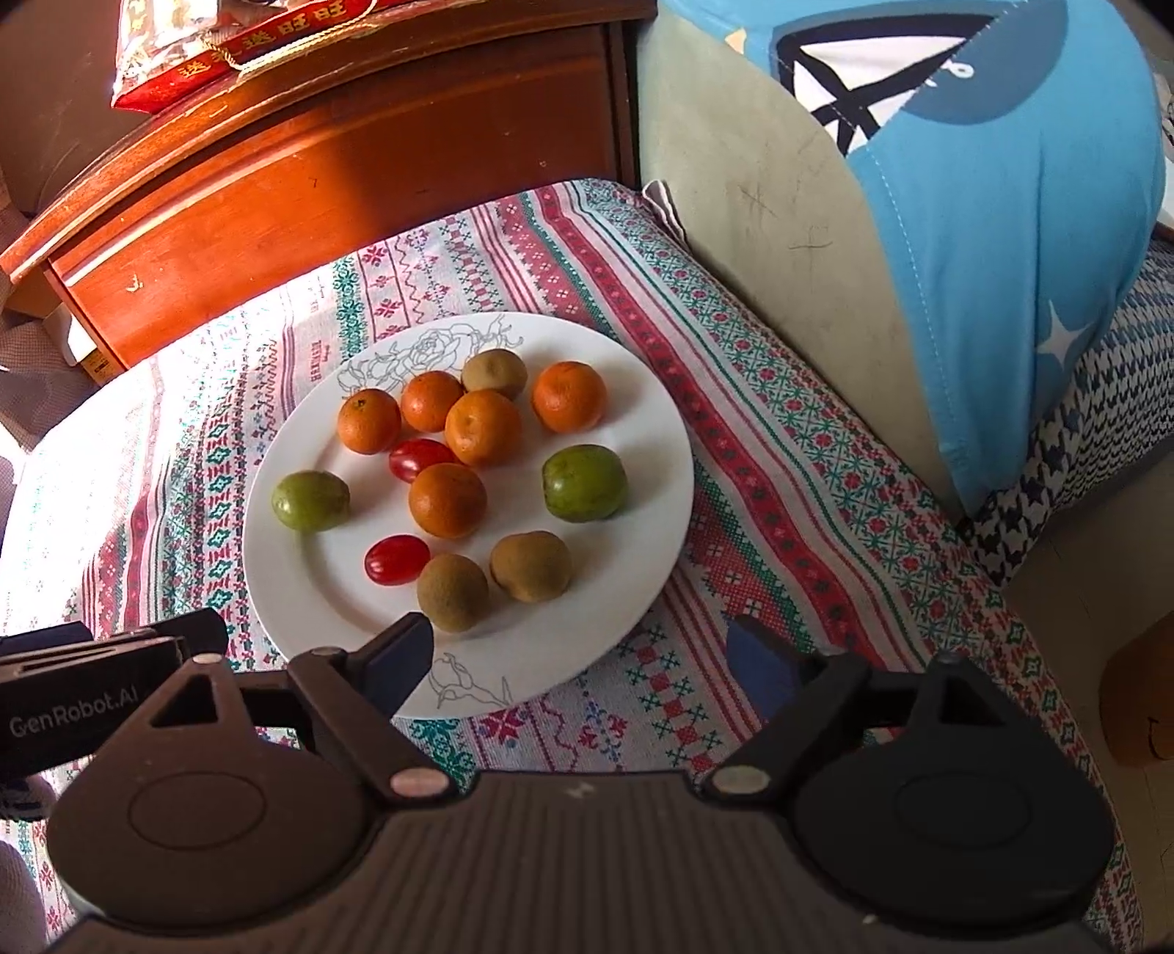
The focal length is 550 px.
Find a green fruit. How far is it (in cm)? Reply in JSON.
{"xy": [585, 481], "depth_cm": 19.8}
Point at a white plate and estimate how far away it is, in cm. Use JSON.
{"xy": [312, 594], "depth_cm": 20.6}
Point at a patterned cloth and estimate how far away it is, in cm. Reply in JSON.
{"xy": [813, 534], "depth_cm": 20.3}
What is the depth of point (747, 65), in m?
0.19
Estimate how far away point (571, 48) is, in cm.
26.3
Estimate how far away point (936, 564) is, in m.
0.18
